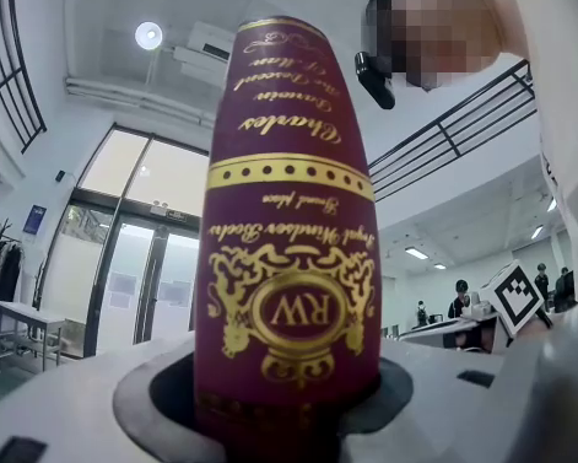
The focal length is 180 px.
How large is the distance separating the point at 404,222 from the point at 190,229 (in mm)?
3603

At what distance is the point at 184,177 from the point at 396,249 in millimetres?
5001

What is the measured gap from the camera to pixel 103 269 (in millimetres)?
1987

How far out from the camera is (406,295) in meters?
6.756

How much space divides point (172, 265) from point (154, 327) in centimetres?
105.6

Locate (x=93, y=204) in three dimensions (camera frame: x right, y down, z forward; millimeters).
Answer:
(-3264, -499, 2115)

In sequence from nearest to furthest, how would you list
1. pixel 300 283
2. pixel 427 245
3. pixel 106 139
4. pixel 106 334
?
1. pixel 300 283
2. pixel 106 334
3. pixel 106 139
4. pixel 427 245

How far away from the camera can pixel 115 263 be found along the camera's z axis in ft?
7.035

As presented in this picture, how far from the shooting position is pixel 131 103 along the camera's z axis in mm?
2529

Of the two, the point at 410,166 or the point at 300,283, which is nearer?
the point at 300,283

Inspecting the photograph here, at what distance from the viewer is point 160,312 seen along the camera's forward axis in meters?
2.345

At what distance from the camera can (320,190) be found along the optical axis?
91mm

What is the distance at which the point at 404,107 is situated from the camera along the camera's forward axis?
9.689ft

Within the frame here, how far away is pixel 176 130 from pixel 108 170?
5.382 ft

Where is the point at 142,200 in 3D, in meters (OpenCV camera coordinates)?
(-2.653, -0.594, 2.758)

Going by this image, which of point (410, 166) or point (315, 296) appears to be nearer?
point (315, 296)

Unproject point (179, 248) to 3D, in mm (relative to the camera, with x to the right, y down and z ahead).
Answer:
(-1897, 298, 2881)

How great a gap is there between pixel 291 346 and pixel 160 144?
4.729 m

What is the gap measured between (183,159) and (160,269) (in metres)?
2.481

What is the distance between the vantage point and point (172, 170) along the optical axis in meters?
3.313

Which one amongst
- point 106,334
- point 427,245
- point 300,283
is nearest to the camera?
point 300,283

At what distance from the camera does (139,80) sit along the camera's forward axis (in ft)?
9.267
